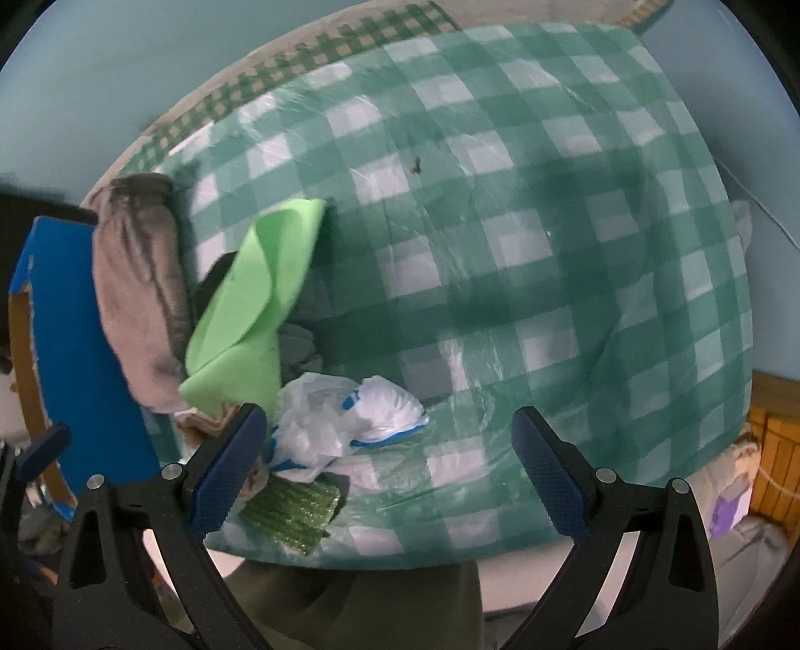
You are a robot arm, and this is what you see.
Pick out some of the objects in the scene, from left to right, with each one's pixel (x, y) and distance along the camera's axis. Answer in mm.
gray cloth: [143, 303], 181 mm
green glitter fabric: [296, 515], 181 mm
white plastic bag: [323, 419], 129 mm

